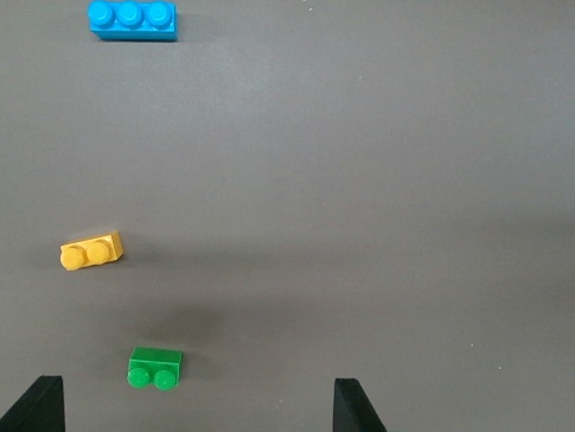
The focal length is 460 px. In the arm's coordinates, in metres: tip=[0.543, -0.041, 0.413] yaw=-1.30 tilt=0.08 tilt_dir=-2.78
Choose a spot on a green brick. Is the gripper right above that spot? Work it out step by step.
Green brick: pixel (157, 367)
Where the gripper would land: (219, 209)
Offset right in the picture ≈ -0.081 m
Offset up in the picture ≈ -0.187 m
Picture right, in the arm's axes = (cos(yaw), sin(yaw)) = (cos(-1.30), sin(-1.30)) = (0.267, -0.964)
Picture up, in the arm's axes = (-sin(yaw), cos(yaw)) = (0.964, 0.267)
Move = offset right × picture right + offset up × picture up = -0.081 × (0.267, -0.964) + (-0.187) × (0.964, 0.267) = (-0.202, 0.028) m
Goal = tip + move = (0.543, -0.041) + (-0.202, 0.028) = (0.341, -0.013) m
Length of the move = √((-0.202)² + 0.028²) = 0.204 m
Lined up (within 0.02 m)? 0.204 ≥ 0.02, so no
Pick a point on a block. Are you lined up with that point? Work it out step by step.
Block: pixel (127, 19)
Where the gripper would land: (219, 209)
Offset right in the picture ≈ -0.094 m
Offset up in the picture ≈ 0.219 m
Picture right, in the arm's axes = (cos(yaw), sin(yaw)) = (cos(-1.30), sin(-1.30)) = (0.267, -0.964)
Picture up, in the arm's axes = (-sin(yaw), cos(yaw)) = (0.964, 0.267)
Move = offset right × picture right + offset up × picture up = -0.094 × (0.267, -0.964) + 0.219 × (0.964, 0.267) = (0.186, 0.149) m
Goal = tip + move = (0.543, -0.041) + (0.186, 0.149) = (0.729, 0.108) m
Length of the move = √(0.186² + 0.149²) = 0.238 m
Lined up (within 0.02 m)? 0.238 ≥ 0.02, so no
